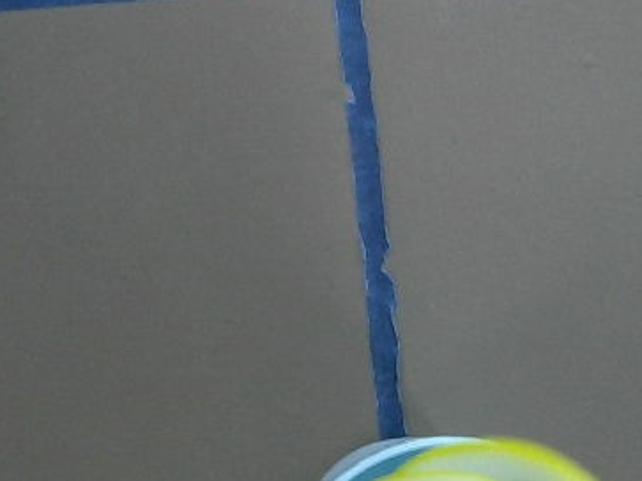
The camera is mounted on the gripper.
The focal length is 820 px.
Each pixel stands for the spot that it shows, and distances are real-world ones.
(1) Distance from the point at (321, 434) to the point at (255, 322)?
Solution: 1.6 inches
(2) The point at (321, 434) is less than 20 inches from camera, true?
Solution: yes
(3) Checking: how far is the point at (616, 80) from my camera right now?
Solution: 10.7 inches
